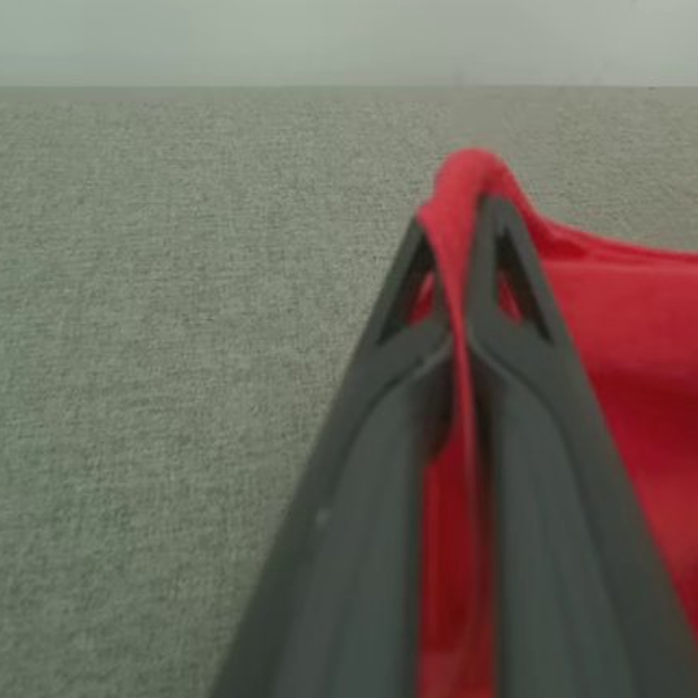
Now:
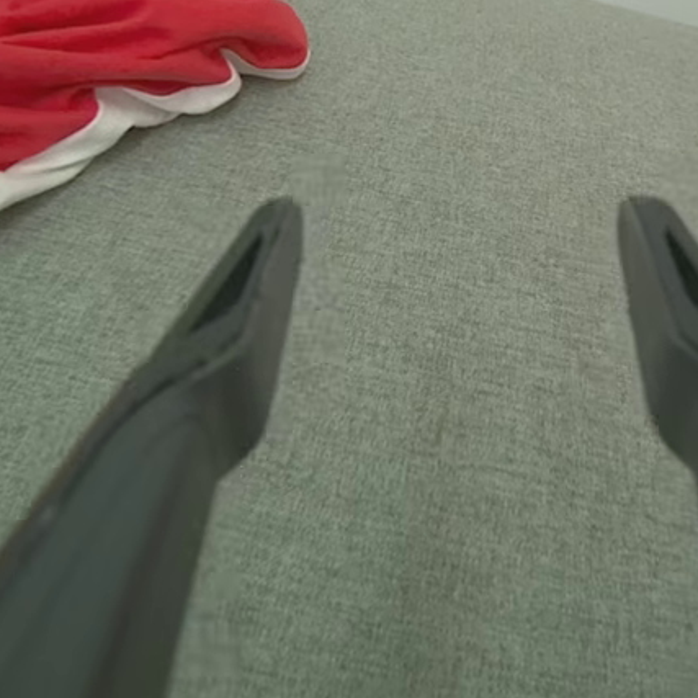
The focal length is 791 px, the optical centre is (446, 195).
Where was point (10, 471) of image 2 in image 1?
out of view
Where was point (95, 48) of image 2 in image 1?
out of view
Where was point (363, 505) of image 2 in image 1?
out of view
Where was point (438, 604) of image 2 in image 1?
out of view
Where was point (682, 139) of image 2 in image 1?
hidden
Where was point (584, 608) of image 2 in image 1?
out of view
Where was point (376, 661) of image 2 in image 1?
out of view
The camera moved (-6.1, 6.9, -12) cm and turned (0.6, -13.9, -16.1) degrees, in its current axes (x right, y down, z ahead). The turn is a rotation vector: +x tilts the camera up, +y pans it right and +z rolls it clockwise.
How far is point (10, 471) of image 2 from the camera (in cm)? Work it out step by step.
In image 1: out of view, so can't triangulate
Depth ≈ 16.1 cm
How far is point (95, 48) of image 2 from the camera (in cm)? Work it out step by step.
In image 1: out of view, so can't triangulate
Depth ≈ 21.9 cm
